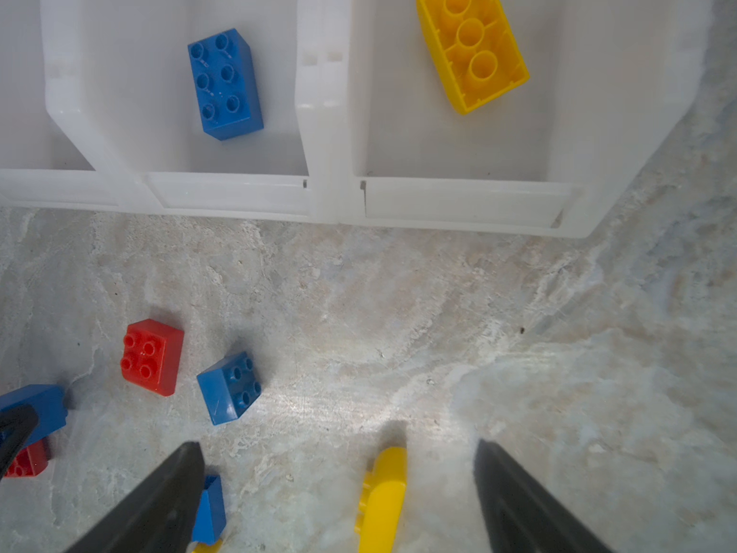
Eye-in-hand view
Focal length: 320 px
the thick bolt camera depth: No thick bolt visible
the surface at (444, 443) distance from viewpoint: 209 mm
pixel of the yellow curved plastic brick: (383, 497)
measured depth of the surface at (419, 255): 200 mm
